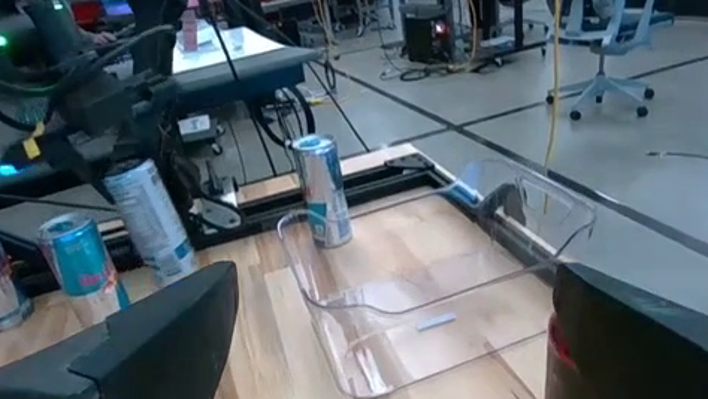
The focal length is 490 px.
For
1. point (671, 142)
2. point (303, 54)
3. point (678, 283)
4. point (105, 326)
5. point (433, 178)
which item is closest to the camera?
point (105, 326)

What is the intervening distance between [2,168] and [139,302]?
3.297 feet

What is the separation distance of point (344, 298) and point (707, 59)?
15.633 feet

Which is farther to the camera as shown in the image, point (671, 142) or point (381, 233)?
point (671, 142)

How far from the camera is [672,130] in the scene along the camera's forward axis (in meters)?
2.902

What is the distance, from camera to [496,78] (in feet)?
14.374

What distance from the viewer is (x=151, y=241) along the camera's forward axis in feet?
1.766

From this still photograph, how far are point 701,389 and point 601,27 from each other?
3.637m

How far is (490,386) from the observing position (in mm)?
395

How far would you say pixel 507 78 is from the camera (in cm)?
433.0

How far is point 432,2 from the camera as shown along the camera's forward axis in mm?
5246

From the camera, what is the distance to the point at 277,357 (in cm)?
45.8

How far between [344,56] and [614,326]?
6.150m

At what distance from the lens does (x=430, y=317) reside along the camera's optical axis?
0.479 metres

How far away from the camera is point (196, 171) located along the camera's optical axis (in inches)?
26.11

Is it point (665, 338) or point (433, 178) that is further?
point (433, 178)

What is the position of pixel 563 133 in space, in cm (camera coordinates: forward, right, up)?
(310.9, 133.8, 41.9)

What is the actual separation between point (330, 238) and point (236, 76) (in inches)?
21.66

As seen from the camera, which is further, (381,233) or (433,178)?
(433,178)

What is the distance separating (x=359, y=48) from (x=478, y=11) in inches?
64.30

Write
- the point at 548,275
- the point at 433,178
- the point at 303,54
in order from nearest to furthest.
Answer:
the point at 548,275 → the point at 433,178 → the point at 303,54

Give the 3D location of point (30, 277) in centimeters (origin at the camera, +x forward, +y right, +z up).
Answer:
(61.3, -41.4, -9.9)

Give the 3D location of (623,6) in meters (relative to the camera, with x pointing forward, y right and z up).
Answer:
(3.002, 1.665, 1.191)
